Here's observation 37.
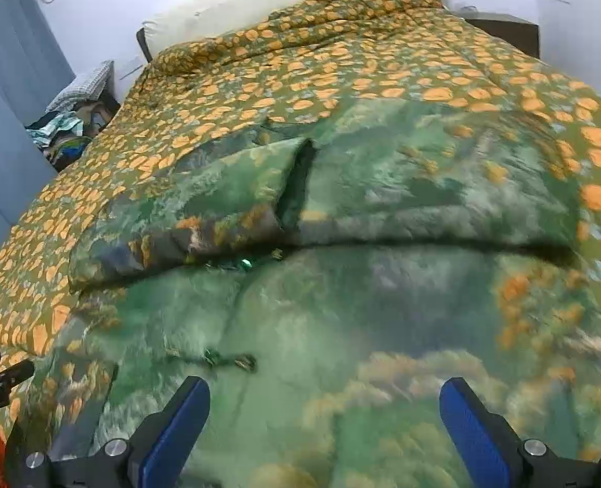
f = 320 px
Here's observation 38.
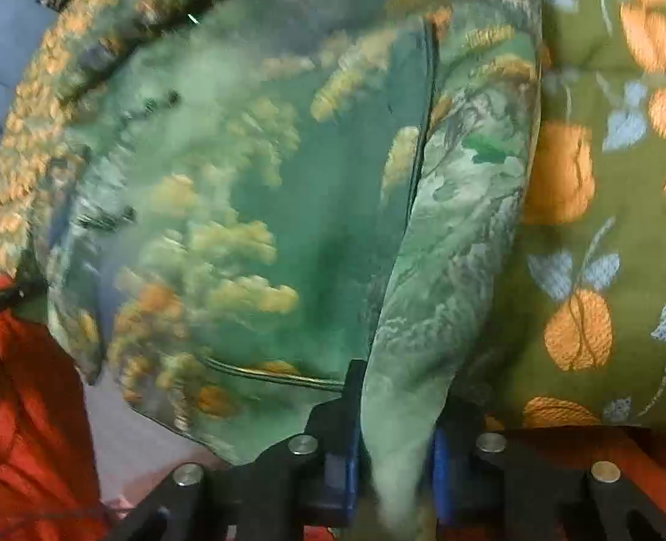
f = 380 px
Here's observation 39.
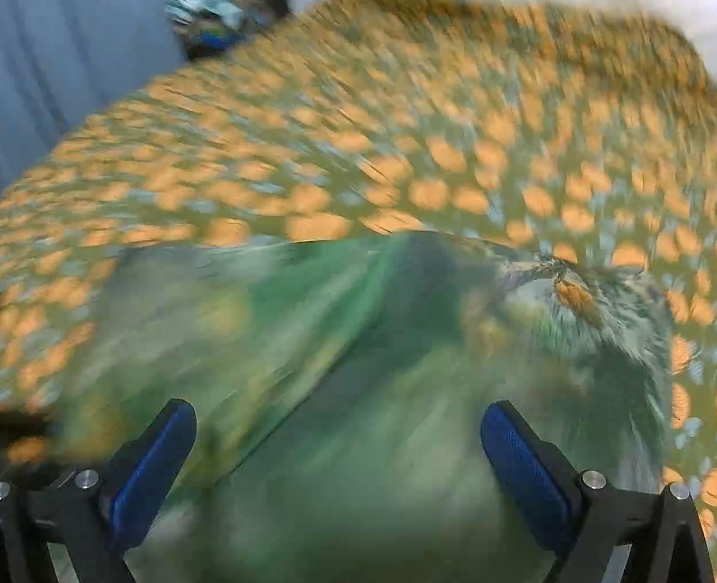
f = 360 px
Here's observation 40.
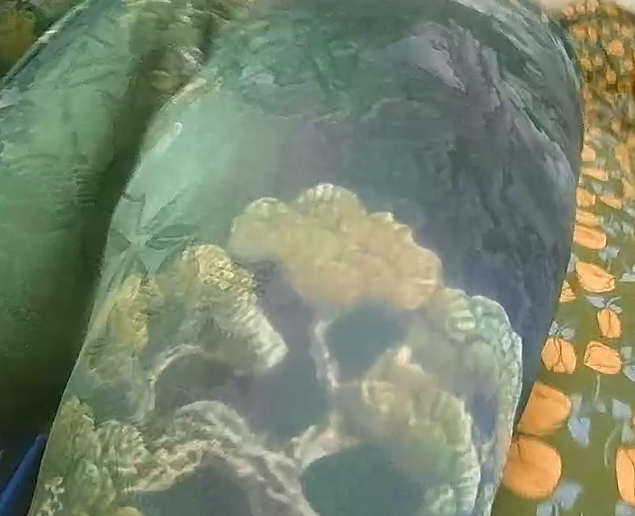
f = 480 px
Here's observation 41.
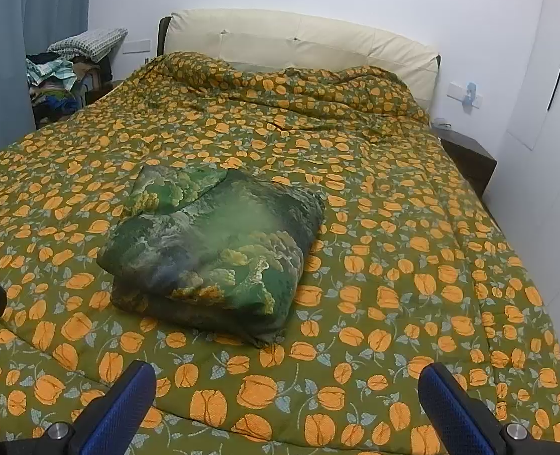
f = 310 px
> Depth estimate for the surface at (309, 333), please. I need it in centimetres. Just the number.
41.8
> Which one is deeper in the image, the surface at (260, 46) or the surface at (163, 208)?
surface at (260, 46)
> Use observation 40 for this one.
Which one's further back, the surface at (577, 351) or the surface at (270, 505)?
surface at (577, 351)
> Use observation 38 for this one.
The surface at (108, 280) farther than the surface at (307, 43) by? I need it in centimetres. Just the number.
6.1
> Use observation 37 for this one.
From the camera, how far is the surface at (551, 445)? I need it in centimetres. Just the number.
9.8
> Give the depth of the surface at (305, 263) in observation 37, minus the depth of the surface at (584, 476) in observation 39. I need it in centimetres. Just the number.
19.7
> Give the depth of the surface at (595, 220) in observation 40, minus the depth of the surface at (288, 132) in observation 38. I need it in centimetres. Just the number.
35.4
